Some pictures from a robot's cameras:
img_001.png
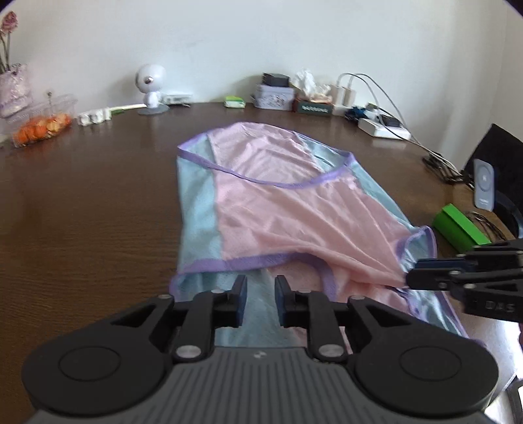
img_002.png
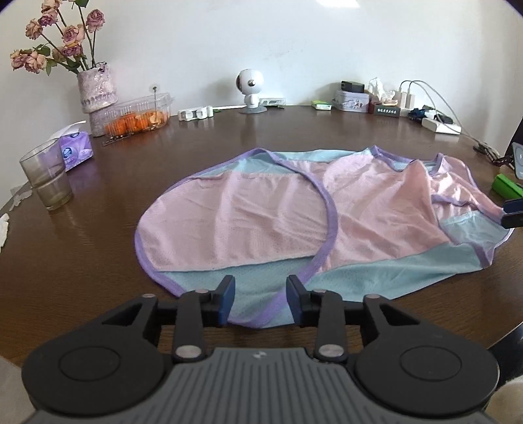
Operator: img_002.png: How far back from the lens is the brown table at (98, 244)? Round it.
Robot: 25 centimetres
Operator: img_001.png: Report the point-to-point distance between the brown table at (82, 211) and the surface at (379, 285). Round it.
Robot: 34 centimetres
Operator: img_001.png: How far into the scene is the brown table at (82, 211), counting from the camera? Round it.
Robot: 25 centimetres
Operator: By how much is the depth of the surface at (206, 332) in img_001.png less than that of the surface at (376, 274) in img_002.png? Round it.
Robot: 13 centimetres
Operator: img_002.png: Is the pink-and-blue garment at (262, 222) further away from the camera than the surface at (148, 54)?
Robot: No
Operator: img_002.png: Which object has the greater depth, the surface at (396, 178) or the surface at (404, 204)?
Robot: The surface at (396, 178)
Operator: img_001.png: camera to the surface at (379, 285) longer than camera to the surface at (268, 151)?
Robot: No
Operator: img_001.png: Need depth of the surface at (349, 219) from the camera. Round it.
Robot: 27 centimetres
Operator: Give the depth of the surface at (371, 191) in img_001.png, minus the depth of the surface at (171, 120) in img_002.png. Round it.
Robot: -35 centimetres
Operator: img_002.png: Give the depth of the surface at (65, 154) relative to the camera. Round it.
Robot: 42 centimetres
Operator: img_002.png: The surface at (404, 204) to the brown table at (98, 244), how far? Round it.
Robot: 39 centimetres
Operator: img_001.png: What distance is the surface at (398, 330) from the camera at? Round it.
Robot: 6 centimetres
